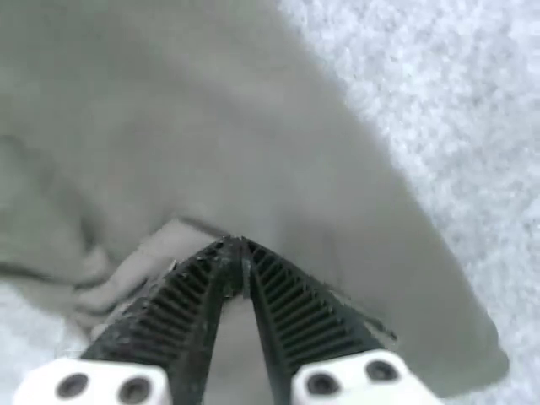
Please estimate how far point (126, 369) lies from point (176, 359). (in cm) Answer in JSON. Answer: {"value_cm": 1.1}
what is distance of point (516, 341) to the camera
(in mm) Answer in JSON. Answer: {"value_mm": 194}
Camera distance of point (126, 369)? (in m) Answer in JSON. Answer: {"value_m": 0.074}
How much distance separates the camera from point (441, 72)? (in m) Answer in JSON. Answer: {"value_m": 0.143}
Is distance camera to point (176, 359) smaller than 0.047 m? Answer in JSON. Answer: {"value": false}
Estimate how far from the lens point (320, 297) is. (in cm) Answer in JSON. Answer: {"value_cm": 9.8}
